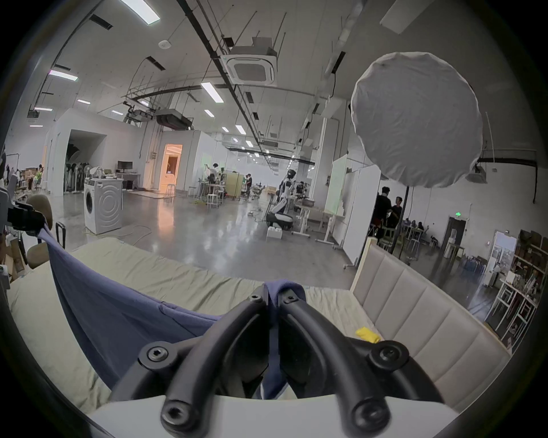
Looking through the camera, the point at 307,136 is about 646.0 centimeters away.
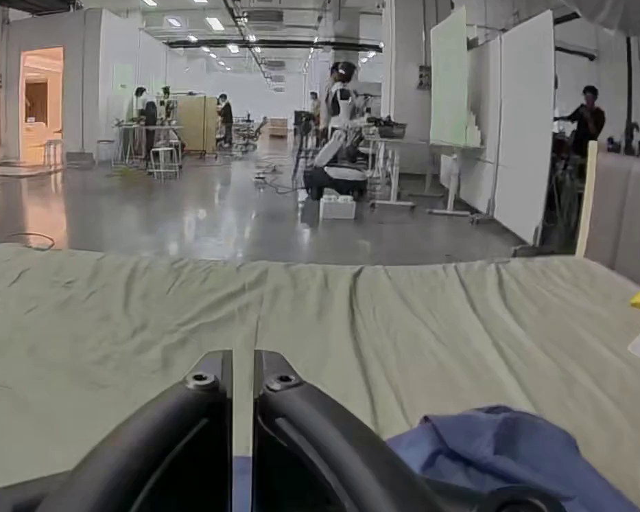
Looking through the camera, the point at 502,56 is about 308.8 centimeters away.
